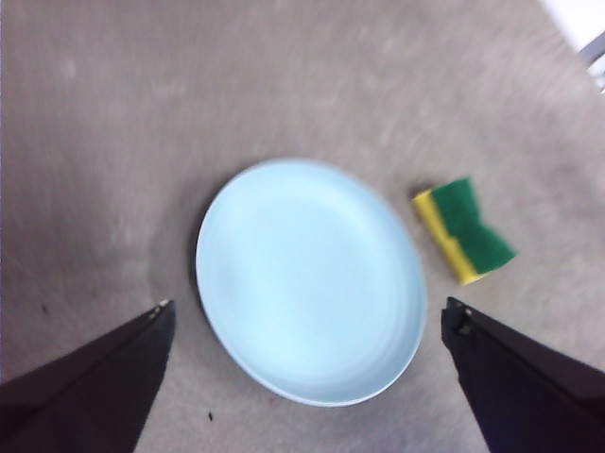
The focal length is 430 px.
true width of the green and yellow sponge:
5.3 centimeters
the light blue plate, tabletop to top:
2.5 centimeters
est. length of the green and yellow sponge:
9.7 centimeters
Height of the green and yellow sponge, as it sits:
3.7 centimeters
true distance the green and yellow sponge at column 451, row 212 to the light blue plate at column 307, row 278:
17.8 centimeters
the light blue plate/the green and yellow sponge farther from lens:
the green and yellow sponge
